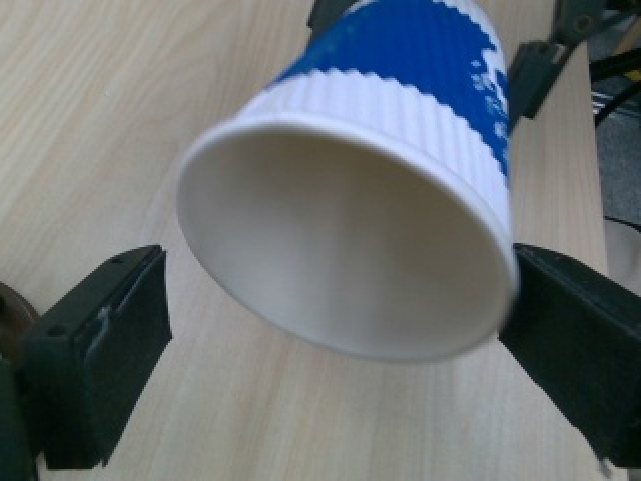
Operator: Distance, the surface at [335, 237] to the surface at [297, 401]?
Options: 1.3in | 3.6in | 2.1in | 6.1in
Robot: 3.6in
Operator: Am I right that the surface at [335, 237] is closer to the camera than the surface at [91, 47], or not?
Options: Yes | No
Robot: Yes
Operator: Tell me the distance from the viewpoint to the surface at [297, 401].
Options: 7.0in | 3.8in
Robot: 7.0in
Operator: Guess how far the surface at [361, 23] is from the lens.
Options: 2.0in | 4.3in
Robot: 4.3in
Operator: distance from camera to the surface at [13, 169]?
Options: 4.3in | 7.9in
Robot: 7.9in
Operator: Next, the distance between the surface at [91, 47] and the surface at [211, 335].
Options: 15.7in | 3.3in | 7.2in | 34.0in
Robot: 7.2in
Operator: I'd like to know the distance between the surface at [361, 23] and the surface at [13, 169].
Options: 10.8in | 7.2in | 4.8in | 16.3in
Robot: 7.2in
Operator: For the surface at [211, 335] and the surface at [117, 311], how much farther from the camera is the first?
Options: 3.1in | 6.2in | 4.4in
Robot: 4.4in
